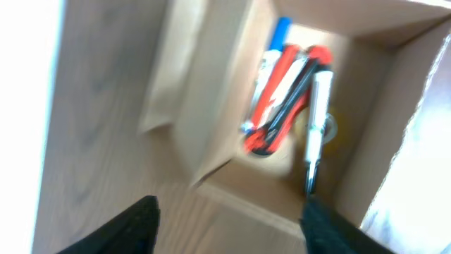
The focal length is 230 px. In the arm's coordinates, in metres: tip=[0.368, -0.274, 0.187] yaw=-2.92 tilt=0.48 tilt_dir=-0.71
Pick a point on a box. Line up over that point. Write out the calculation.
Box: at (382, 35)
Spot straight below the gripper: (272, 146)
Offset right in the image ≈ 0.099 m
Offset up in the image ≈ 0.112 m
Image right, in the arm's axes = (cos(yaw), sin(yaw)) = (cos(-2.92), sin(-2.92)) = (-0.976, -0.220)
Image up, in the arm's axes = (-sin(yaw), cos(yaw)) = (0.220, -0.976)
Move = offset right × image right + offset up × image up = 0.099 × (-0.976, -0.220) + 0.112 × (0.220, -0.976) = (-0.072, -0.131) m
New position = tip + move = (0.368, -0.274) + (-0.072, -0.131) = (0.296, -0.405) m
Length of the move = √((-0.072)² + (-0.131)²) = 0.149 m
Lined up before moving (within 0.02 m)? 0.149 ≥ 0.02, so no
